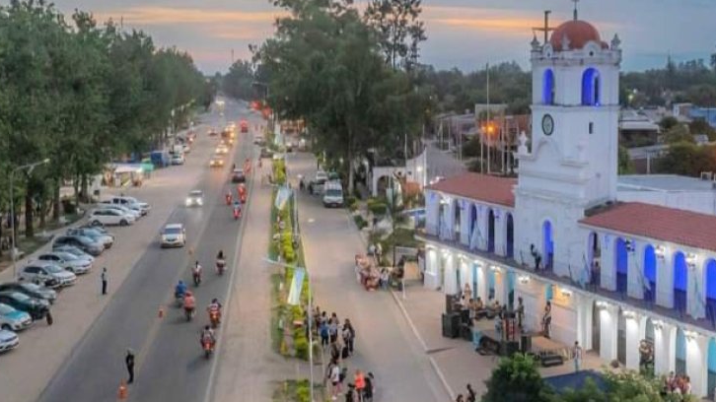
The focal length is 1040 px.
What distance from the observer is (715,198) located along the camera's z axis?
42.5 metres

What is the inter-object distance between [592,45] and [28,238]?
39.6 metres

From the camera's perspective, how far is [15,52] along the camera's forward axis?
5737 cm

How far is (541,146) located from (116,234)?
35567 millimetres

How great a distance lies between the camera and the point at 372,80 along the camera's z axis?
76220mm

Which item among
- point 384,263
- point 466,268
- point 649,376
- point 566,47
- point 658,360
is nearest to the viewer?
point 649,376

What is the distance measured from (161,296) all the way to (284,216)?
21857mm

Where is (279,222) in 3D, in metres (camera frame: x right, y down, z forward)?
(-4.87, 1.34, 66.37)

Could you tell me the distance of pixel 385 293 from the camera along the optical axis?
47520mm

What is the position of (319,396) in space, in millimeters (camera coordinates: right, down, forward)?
(-1182, 6008, 32164)

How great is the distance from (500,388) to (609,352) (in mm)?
11524

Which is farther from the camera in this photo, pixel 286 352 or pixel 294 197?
pixel 294 197

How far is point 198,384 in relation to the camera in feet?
111

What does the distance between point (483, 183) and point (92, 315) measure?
17296 mm

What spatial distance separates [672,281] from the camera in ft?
104

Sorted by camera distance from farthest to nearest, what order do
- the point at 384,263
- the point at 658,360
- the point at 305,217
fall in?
the point at 305,217 → the point at 384,263 → the point at 658,360

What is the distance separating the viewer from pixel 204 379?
34274mm

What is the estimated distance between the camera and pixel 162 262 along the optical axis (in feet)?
184

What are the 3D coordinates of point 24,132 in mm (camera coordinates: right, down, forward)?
(-17071, -3501, 55850)

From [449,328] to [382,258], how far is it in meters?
14.9

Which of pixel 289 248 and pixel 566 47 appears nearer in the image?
pixel 566 47

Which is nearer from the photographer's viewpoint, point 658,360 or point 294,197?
point 658,360

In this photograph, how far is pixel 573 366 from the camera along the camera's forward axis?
33889 mm
